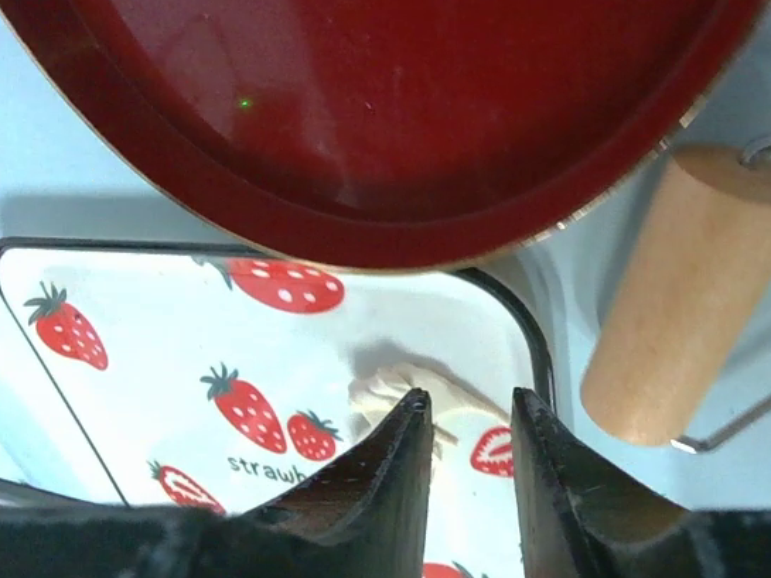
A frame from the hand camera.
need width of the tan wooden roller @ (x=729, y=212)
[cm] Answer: ~3.8 centimeters
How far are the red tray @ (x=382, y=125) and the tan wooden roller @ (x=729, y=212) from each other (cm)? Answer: ~12.8 centimeters
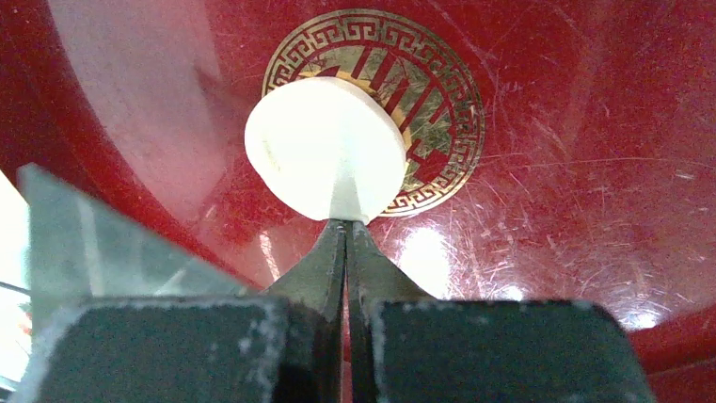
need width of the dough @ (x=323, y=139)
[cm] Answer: ~5.2 centimeters
